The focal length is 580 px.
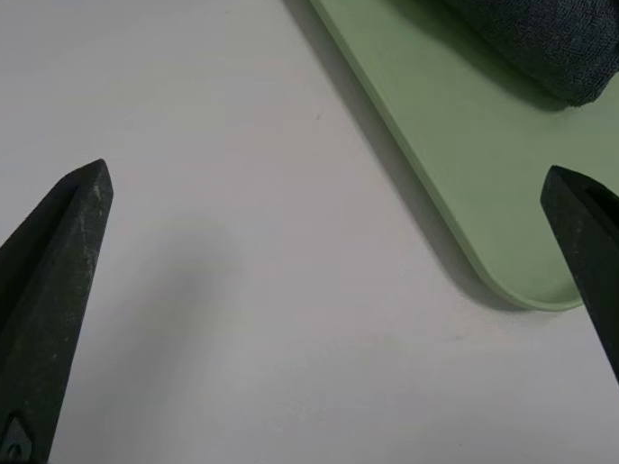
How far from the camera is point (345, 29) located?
0.254m

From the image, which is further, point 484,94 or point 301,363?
point 484,94

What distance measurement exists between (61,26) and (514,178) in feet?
0.660

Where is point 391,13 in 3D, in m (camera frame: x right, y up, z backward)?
(0.037, 0.099, -0.261)

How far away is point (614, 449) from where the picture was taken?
0.787ft

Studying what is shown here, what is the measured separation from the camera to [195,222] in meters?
0.223

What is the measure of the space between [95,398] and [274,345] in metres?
0.066

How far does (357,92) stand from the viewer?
0.252m

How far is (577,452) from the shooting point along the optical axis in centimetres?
23.6

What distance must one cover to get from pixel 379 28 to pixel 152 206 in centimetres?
12.9

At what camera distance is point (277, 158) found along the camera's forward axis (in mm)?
236

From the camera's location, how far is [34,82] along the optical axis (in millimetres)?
221

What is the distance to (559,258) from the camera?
0.252 m

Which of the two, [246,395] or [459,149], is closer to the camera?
[246,395]

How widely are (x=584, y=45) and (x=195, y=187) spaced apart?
0.548ft

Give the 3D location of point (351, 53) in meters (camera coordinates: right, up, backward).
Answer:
(0.018, 0.076, -0.244)

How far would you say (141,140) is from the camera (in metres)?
0.225

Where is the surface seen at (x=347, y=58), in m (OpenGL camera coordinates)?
(0.016, 0.075, -0.247)

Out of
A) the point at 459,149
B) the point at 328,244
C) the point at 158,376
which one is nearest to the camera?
the point at 158,376

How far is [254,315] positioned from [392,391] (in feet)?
0.196

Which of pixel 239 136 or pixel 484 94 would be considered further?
pixel 484 94

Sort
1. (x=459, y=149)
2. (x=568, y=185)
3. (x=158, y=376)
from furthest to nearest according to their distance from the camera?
(x=459, y=149)
(x=158, y=376)
(x=568, y=185)

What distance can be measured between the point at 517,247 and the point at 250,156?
0.388ft
